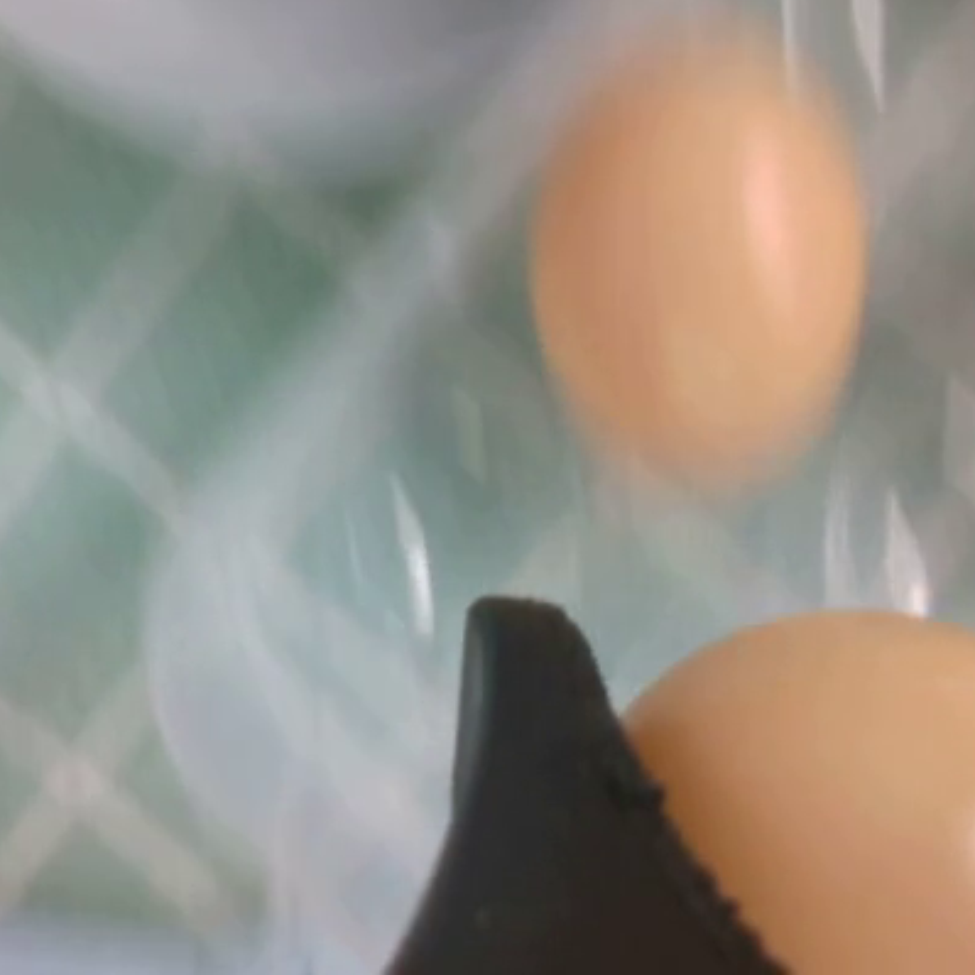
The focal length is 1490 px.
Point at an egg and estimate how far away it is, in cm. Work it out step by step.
Location: (699, 216)
Edge pixels: (532, 257), (865, 257)
Size in the image = 865 - 532 = 333 px
Actual size ≈ 4.6 cm
Depth = focal length · actual size / size in the image = 1490 · 4.6 / 333 = 20.6 cm
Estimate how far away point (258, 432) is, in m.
0.260
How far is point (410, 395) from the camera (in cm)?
25.1
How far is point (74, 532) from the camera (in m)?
0.272
